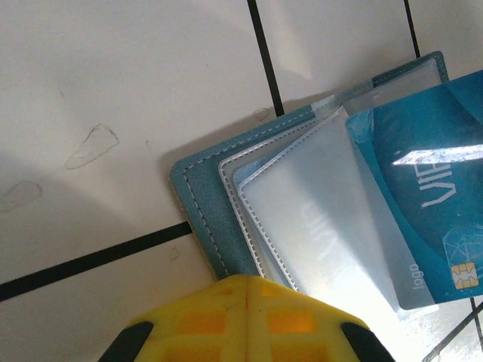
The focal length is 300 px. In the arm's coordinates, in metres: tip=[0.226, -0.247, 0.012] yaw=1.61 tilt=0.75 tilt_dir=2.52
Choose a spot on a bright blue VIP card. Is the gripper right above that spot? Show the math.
Bright blue VIP card: at (419, 141)
Going straight down, the gripper lands at: (237, 288)
Offset right in the image ≈ 0.057 m
Offset up in the image ≈ 0.050 m
Image right, in the arm's axes = (cos(yaw), sin(yaw)) = (cos(1.61), sin(1.61)) = (-0.039, 0.999)
Image up, in the arm's axes = (-sin(yaw), cos(yaw)) = (-0.999, -0.039)
Move = offset right × image right + offset up × image up = 0.057 × (-0.039, 0.999) + 0.050 × (-0.999, -0.039) = (-0.052, 0.055) m
New position = tip + move = (0.226, -0.247) + (-0.052, 0.055) = (0.174, -0.192) m
Length of the move = √((-0.052)² + 0.055²) = 0.076 m
Lined up (within 0.02 m)? 0.076 ≥ 0.02, so no
